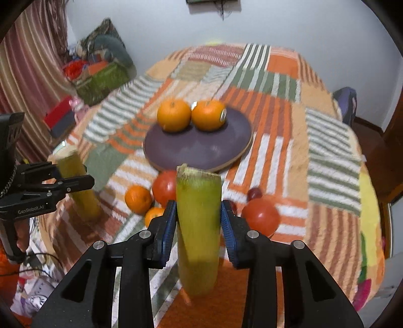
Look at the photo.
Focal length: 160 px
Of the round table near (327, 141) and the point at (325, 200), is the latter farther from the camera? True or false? false
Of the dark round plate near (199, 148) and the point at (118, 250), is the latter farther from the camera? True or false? false
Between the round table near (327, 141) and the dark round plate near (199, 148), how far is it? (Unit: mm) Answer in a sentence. The distance of the dark round plate near (199, 148) from the round table near (327, 141) is about 256 millimetres.
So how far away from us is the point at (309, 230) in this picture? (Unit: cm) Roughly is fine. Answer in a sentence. The distance from the camera to the point at (309, 230) is 14 centimetres.
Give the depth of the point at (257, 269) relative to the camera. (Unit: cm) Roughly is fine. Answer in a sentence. From the lens, the point at (257, 269) is about 5 centimetres away.
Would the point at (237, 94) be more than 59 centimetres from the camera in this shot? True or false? false
